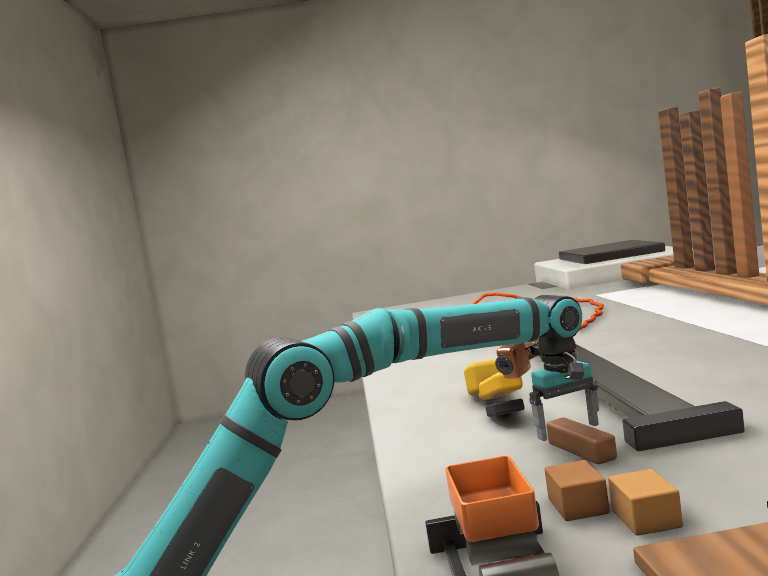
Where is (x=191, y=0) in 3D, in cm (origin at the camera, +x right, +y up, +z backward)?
(-125.3, 187.1, -438.8)

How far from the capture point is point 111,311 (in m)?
3.996

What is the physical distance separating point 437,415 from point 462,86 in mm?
3658

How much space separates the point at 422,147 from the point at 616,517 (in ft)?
13.397

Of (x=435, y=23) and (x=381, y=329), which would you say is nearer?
(x=381, y=329)

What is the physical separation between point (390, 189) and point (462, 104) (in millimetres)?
806

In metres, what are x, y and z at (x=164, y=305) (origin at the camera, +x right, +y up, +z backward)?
(-1.593, -0.127, -4.894)

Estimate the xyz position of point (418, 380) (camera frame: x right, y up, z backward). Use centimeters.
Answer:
(10.7, -28.7, -209.4)

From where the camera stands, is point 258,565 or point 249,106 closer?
point 258,565

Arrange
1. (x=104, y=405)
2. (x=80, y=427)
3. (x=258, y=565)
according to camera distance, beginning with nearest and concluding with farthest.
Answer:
1. (x=258, y=565)
2. (x=80, y=427)
3. (x=104, y=405)

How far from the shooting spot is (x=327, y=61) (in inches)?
188.94

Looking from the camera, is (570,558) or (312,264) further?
(312,264)

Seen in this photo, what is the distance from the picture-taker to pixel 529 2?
15.934 ft

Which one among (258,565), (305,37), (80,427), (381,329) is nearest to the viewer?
(381,329)

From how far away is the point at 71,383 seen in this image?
328.7cm

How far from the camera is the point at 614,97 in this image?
16.307 feet

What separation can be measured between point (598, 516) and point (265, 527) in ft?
7.379

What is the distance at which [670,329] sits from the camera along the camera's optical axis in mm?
2243

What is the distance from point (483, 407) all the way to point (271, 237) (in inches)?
134.40

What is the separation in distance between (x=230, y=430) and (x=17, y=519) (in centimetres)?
210.4

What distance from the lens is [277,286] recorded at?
4.937 metres

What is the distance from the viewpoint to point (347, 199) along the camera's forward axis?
4.909 meters

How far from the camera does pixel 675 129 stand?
290.2 centimetres
